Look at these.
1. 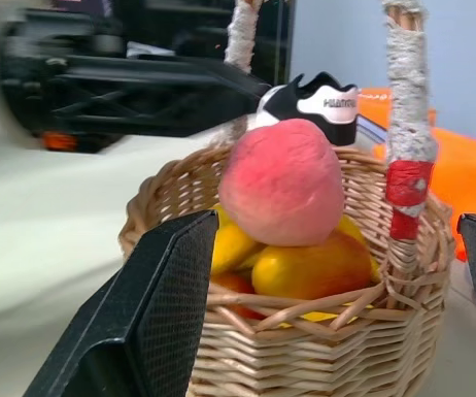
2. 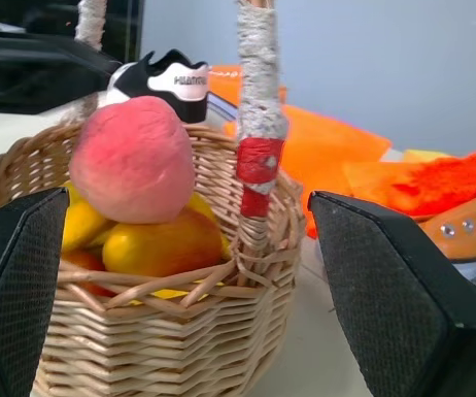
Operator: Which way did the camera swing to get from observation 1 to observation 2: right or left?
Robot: right
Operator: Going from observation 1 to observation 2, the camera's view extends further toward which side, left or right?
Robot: right
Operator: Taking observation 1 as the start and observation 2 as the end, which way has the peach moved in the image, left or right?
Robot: left
